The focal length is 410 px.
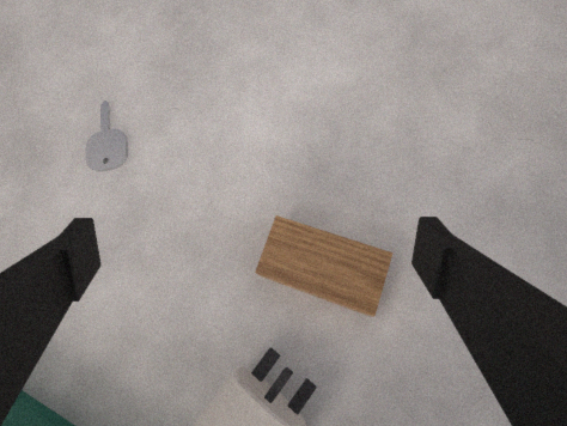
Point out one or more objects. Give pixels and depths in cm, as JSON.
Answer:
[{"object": "plug", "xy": [250, 423], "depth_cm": 17.4}, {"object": "block", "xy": [324, 265], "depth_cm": 20.9}, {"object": "key", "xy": [107, 145], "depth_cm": 26.0}]

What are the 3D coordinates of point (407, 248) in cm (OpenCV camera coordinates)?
(6.5, 1.8, 22.4)

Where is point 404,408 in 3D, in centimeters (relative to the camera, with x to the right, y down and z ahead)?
(5.7, 9.2, 20.6)

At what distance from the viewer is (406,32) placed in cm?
25.7

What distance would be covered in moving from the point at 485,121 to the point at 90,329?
0.826 ft

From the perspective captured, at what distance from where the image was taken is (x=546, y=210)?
0.220 metres

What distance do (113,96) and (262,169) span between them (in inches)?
4.71

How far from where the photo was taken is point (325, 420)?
8.20 inches

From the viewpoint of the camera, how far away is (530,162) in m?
0.228

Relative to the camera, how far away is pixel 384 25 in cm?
26.1

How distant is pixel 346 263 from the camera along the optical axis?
20.8 cm

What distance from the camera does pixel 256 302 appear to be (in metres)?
0.227

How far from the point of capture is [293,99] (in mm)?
255
